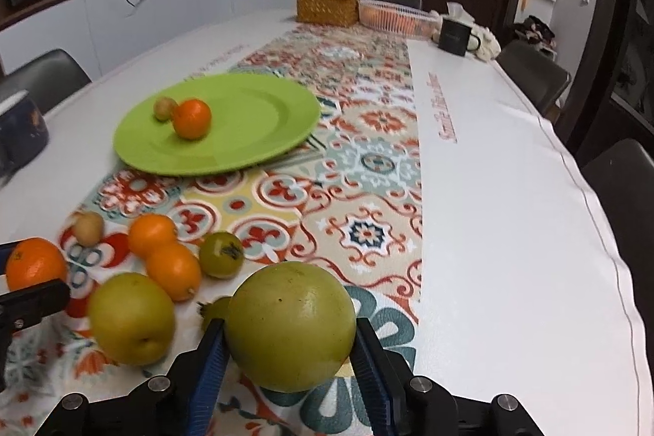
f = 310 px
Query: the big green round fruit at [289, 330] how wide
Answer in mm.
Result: 45 mm.
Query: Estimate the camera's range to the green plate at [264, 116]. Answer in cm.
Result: 31.2 cm.
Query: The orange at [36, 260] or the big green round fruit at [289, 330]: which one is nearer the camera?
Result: The big green round fruit.
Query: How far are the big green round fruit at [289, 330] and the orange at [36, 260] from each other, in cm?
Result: 13.4 cm.
